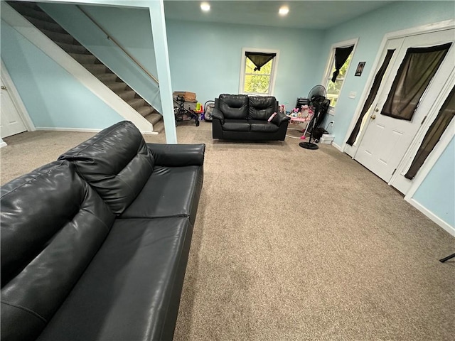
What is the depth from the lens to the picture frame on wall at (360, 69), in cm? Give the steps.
Opposite edges: (362, 61), (357, 76)
Physical size across the view ≈ 29.0 cm
Size in pixels = √((362 − 357)² + (76 − 61)²) = 16 px
Focal length ≈ 170 px
Depth = focal length × physical size ÷ size in pixels = 170 × 29.0 ÷ 16 = 308.1 cm
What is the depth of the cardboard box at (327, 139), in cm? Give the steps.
Opposite edges: (319, 139), (333, 139)
Physical size across the view ≈ 30.3 cm
Size in pixels = 333 − 319 = 14 px
Depth = focal length × physical size ÷ size in pixels = 170 × 30.3 ÷ 14 = 367.9 cm
